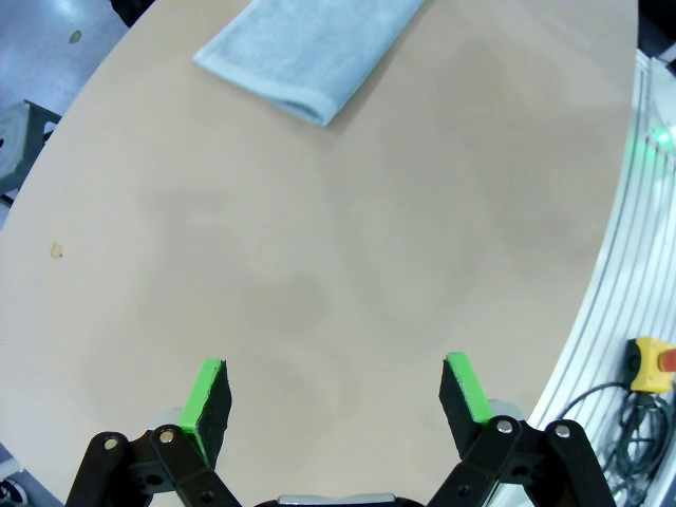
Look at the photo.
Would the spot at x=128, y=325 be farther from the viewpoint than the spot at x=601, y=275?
No
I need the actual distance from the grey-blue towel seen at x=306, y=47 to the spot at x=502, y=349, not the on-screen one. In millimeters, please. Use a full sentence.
From the grey-blue towel seen at x=306, y=47 to the spot at x=502, y=349 it is 354 mm.
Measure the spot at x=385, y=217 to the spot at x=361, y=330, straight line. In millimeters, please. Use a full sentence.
The actual distance between the spot at x=385, y=217 and the spot at x=361, y=330 is close to 101 mm.
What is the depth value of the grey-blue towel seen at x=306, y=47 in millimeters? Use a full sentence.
The z-distance from the camera to the grey-blue towel seen at x=306, y=47 is 355 mm.
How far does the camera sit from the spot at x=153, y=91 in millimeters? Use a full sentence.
The z-distance from the camera to the spot at x=153, y=91 is 346 mm.
